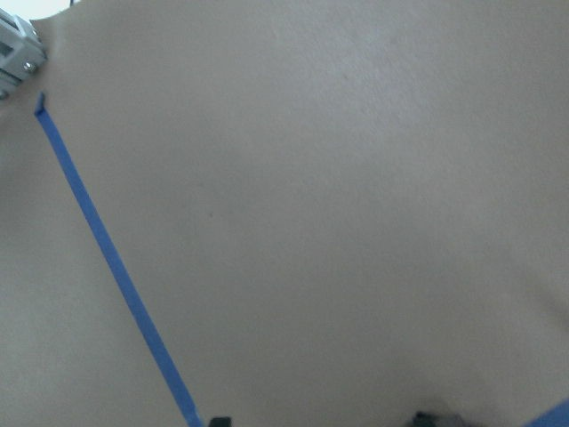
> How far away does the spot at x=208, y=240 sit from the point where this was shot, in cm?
25.7 cm
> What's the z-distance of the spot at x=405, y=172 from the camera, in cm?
22.7 cm
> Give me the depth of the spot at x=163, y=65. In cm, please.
29.2 cm
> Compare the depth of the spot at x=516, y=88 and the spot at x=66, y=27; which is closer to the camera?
The spot at x=516, y=88
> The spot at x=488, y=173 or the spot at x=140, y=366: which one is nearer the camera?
The spot at x=488, y=173
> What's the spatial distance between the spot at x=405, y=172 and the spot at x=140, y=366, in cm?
19.9 cm
